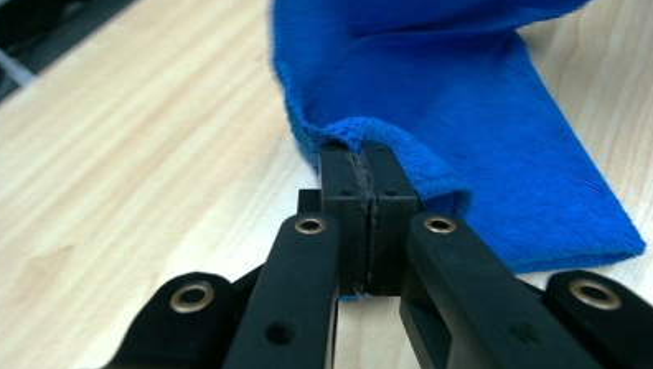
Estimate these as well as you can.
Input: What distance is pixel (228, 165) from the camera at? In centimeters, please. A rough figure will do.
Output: 22 cm
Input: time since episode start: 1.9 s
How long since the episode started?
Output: It's been 1.9 s since the episode started.
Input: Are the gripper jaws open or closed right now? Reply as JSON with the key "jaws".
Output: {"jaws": "closed"}
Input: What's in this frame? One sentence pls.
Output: A black two-fingered gripper is pinching a blue cloth over a light wood-grain surface.
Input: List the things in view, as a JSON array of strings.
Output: ["blue cloth", "black gripper", "light wood-grain surface"]
